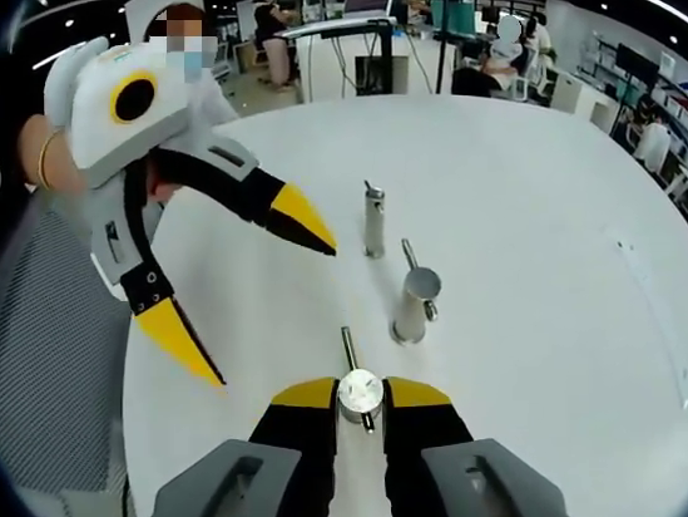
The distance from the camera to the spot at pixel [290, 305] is 20.0 cm.
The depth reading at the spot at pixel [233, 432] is 14.0 cm.
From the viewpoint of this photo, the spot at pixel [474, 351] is 16.5 cm away.
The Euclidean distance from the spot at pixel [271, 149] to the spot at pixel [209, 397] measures 32.7 cm.
